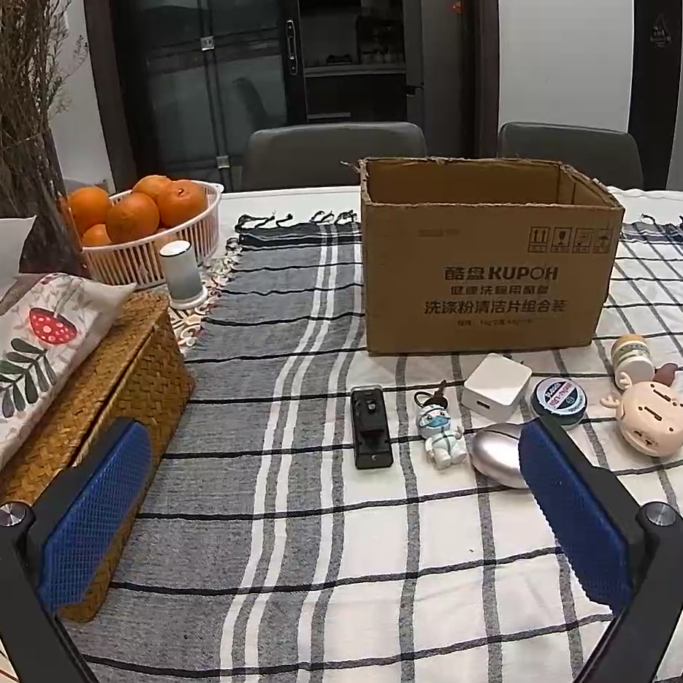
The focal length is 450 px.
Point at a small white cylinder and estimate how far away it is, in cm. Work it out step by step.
Pixel: (179, 266)
Opposite edges: (170, 241), (191, 307)
Size in the image = √((191 − 170)² + (307 − 241)²) = 69 px
True size ≈ 8.2 cm
Distance from the camera = focal length × true size / size in the image = 450 × 8.2 / 69 = 53.5 cm
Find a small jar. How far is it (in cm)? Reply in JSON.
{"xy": [630, 351], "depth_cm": 33.7}
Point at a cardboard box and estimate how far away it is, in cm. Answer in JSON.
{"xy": [479, 253], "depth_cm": 34.8}
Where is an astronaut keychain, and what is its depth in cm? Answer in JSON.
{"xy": [443, 434], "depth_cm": 31.2}
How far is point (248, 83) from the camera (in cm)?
159.0
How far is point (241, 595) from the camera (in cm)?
22.8
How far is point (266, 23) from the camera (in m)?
1.456
